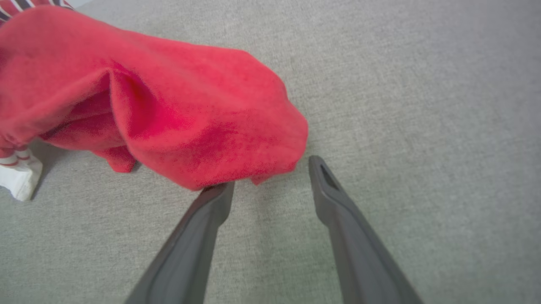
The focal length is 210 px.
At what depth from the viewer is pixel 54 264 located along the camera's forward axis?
0.463 feet

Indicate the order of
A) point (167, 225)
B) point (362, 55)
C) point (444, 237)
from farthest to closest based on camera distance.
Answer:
1. point (362, 55)
2. point (167, 225)
3. point (444, 237)

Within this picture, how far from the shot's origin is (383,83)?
0.147 meters

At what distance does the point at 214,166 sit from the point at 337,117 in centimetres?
9.6

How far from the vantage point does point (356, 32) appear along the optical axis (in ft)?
0.552

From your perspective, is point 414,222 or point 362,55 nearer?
point 414,222

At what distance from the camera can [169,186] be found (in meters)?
0.144

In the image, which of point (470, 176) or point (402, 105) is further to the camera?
point (402, 105)

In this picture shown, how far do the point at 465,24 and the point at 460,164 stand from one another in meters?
0.124

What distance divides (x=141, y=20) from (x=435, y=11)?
29.6 cm

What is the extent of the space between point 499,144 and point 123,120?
20.2 centimetres

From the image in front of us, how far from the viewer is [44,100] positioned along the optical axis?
84mm

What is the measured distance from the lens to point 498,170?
0.115 meters

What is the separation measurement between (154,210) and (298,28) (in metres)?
0.186

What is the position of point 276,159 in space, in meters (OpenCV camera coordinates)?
(0.003, 0.004, 0.091)

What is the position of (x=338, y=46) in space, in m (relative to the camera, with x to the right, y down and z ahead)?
(0.056, -0.083, 0.165)

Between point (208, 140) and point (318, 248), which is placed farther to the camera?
point (318, 248)

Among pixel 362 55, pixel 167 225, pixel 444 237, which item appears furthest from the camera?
pixel 362 55

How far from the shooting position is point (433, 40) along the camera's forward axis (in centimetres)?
15.5

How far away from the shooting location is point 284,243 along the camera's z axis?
122 millimetres

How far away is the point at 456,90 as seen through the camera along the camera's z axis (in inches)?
5.38

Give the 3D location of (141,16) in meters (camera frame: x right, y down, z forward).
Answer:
(-0.150, -0.156, 0.235)

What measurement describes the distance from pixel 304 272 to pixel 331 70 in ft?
0.460
